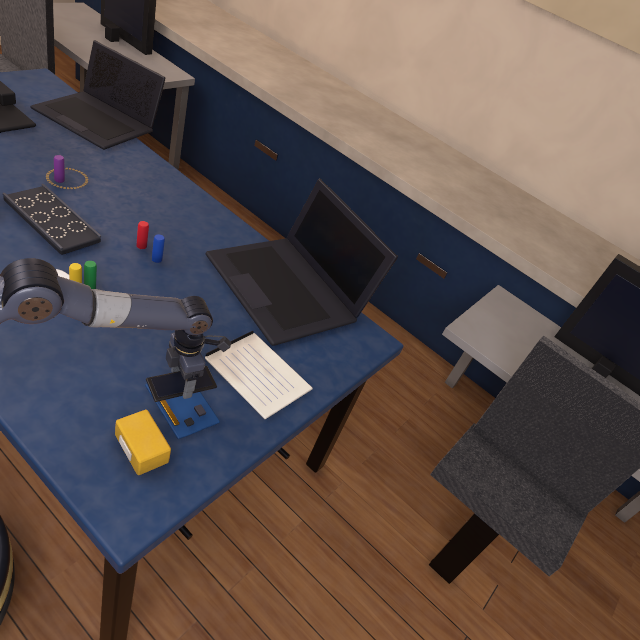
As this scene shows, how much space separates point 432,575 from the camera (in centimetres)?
217.8

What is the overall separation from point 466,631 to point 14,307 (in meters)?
1.874

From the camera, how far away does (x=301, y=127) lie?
3114 mm

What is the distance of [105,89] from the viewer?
248.4cm

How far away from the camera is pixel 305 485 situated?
7.573 feet

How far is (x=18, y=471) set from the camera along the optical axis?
2031 millimetres

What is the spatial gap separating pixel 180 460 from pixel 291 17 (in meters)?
3.205

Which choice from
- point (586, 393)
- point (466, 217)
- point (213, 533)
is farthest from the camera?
point (466, 217)

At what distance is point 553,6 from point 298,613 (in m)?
2.817

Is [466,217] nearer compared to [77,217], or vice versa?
[77,217]

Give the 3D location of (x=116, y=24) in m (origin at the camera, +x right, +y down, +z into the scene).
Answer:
(-1.215, -1.764, 3.439)

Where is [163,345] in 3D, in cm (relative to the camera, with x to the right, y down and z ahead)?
(-44.2, 7.2, 162.5)

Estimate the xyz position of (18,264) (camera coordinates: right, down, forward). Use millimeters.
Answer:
(-536, -99, 1025)

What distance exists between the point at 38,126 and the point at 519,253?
206.2cm

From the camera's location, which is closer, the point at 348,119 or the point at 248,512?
the point at 248,512

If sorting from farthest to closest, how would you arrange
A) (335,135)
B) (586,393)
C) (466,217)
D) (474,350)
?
(335,135), (466,217), (474,350), (586,393)

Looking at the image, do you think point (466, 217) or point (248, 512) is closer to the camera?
point (248, 512)

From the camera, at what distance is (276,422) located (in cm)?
153.9

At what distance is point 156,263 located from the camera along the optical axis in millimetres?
1869

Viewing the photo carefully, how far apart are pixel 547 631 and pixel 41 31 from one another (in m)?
3.519

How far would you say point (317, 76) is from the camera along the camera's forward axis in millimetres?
3455

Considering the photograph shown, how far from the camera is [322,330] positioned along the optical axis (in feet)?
6.023

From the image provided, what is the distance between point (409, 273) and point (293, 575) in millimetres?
1623
